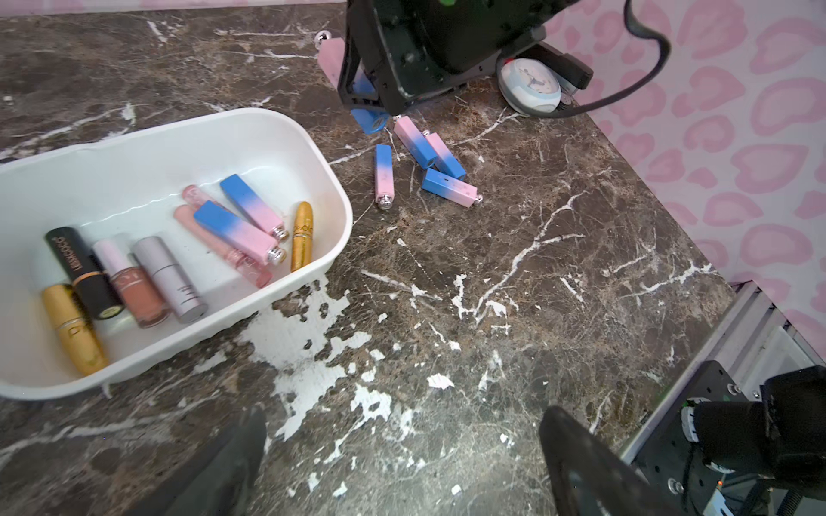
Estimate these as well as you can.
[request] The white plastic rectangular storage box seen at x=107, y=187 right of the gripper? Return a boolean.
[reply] False
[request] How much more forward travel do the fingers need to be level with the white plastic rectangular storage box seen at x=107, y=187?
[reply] About 182 mm, forward only.
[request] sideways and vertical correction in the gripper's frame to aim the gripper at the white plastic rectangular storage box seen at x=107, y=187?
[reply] The gripper should go 253 mm to the left and 26 mm up.
